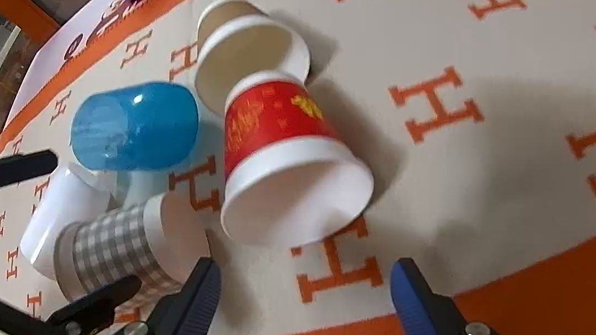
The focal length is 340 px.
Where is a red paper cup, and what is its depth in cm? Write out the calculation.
Position in the image: (296, 185)
Opposite edges: (295, 246), (302, 83)
Apparent size = √((302 − 295)² + (246 − 83)²) = 163 px
Physical size ≈ 8.7 cm
Depth = focal length × physical size ÷ apparent size = 340 × 8.7 ÷ 163 = 18.1 cm
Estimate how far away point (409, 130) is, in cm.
18.7
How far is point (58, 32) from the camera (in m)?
0.618
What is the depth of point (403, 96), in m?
0.197
